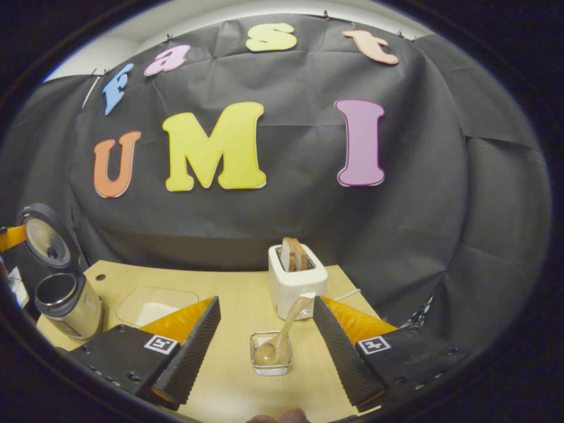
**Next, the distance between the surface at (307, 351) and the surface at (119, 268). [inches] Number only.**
35.6

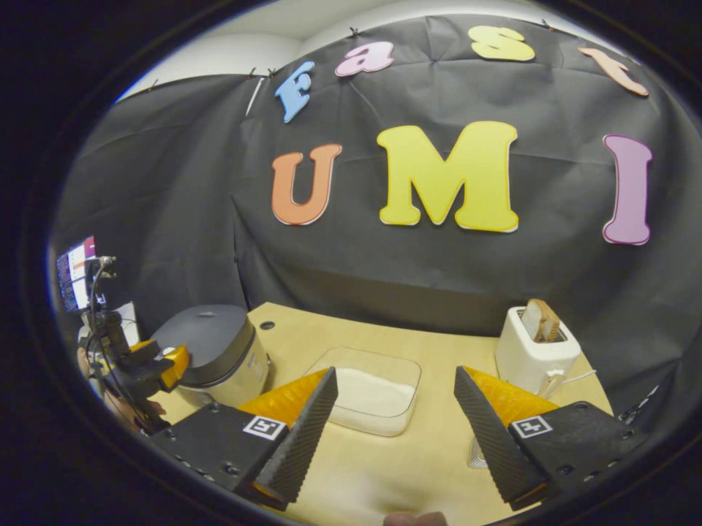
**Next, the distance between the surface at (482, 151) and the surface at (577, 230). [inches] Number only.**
11.8

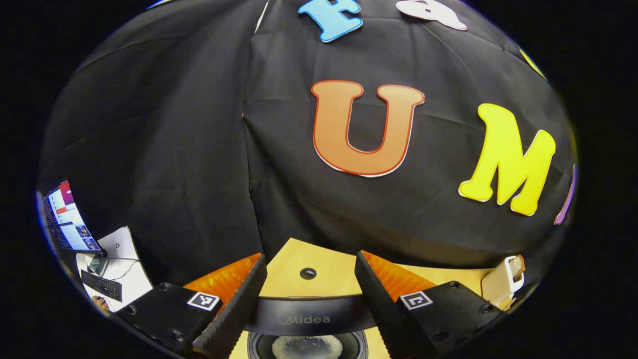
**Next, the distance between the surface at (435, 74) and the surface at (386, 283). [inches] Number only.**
19.0

